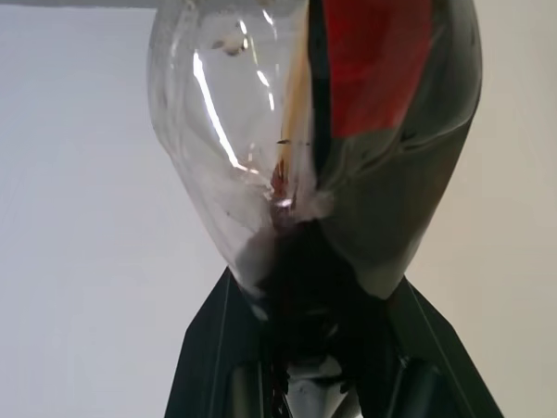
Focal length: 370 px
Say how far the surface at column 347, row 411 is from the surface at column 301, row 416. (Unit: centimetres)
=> 1.1
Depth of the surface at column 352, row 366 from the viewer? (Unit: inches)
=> 2.8
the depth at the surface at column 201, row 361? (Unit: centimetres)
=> 6.1
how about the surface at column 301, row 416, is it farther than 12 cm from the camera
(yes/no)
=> No.
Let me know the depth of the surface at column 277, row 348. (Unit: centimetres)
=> 6.7
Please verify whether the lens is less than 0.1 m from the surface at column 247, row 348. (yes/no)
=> Yes.
